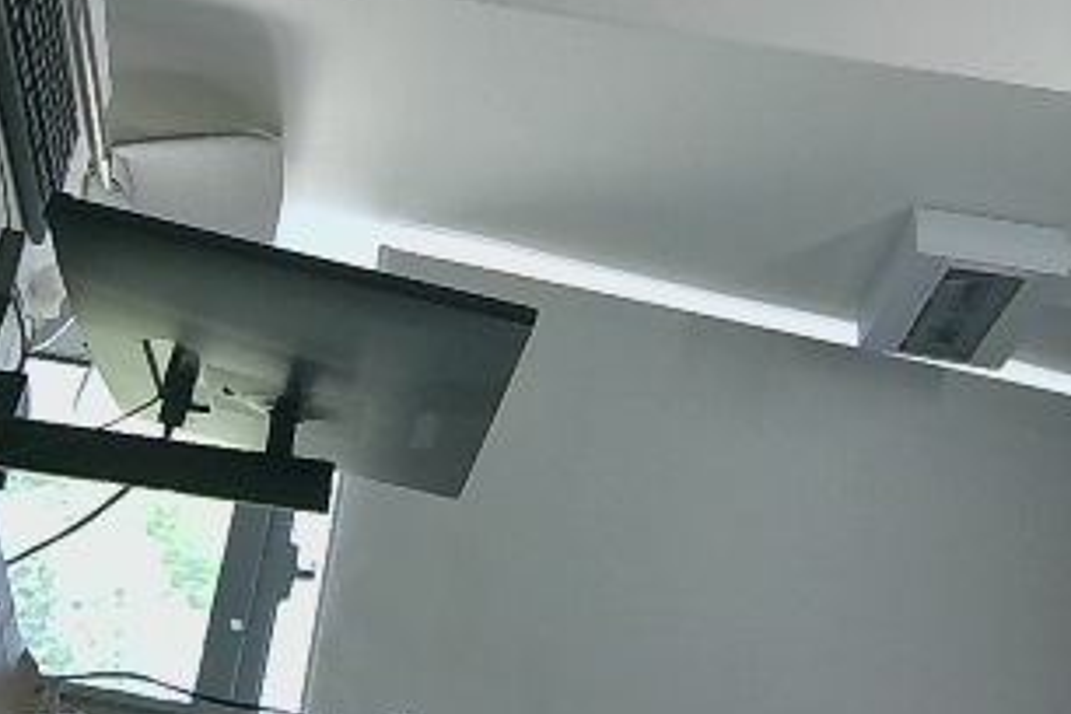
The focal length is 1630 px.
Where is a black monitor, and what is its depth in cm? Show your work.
Location: (295, 358)
Endpoints: (85, 339), (496, 407)
Size in the image = √((496 − 85)² + (407 − 339)²) = 417 px
Actual size ≈ 31.1 cm
Depth = focal length × actual size ÷ size in the image = 1630 × 31.1 ÷ 417 = 121.6 cm
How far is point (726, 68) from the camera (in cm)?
238.5
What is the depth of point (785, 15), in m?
2.365
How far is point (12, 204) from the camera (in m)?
1.453
